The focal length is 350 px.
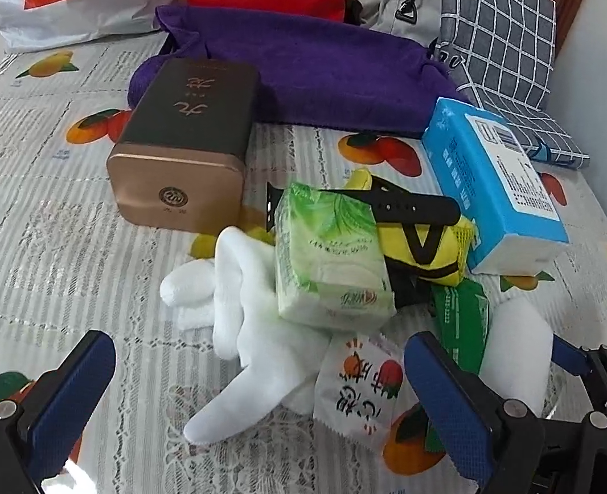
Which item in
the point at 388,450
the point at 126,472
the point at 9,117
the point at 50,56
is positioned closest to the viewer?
the point at 126,472

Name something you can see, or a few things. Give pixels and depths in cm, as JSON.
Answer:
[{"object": "white socks", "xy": [243, 328], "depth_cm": 15.7}]

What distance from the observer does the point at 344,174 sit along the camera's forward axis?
285mm

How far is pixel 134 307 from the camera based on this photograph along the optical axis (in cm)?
18.1

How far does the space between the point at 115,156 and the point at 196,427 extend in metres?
0.147

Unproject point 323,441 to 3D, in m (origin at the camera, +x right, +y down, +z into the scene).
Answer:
(0.013, 0.104, 0.167)

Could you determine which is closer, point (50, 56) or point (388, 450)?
point (388, 450)

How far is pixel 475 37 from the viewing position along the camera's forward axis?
382 millimetres

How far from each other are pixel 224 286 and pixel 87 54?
36.6 centimetres

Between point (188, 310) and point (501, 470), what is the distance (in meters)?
0.169

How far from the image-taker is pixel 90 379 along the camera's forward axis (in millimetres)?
83

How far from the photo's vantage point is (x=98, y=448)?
13.4cm

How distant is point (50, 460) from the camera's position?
0.056m

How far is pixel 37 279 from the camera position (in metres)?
0.172

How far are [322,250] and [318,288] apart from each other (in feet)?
0.084

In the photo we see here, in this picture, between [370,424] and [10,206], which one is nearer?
[370,424]

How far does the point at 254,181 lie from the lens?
0.258 meters

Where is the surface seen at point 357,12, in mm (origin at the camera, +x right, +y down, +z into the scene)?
(94, -356, 446)
